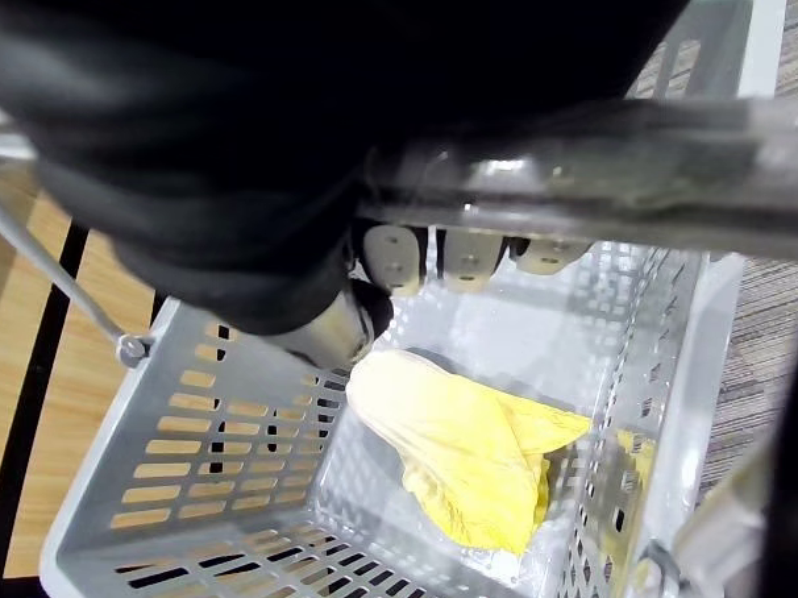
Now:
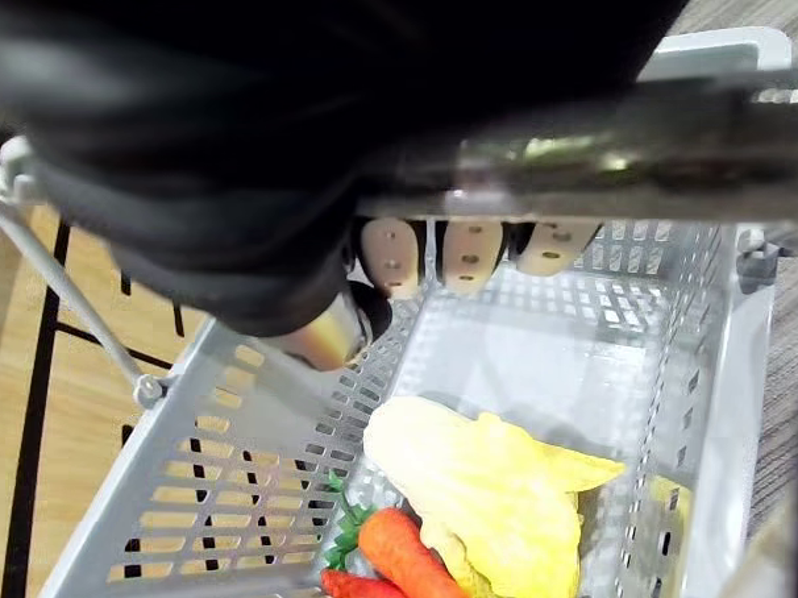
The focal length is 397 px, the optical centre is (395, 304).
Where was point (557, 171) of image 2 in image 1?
moved
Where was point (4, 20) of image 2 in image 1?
on the gripper
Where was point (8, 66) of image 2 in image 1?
on the gripper
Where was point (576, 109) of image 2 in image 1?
on the gripper
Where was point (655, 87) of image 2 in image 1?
on the gripper
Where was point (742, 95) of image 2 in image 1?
on the gripper
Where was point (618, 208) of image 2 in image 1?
on the gripper
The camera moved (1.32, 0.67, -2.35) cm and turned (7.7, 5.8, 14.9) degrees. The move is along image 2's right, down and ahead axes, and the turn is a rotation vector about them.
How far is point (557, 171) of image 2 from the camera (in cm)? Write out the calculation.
In image 1: it moved, so can't triangulate
Depth by eye ~ 5.5 cm
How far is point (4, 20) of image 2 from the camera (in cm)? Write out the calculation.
In image 1: it moves with the camera, so can't triangulate
Depth by eye ~ 3.8 cm
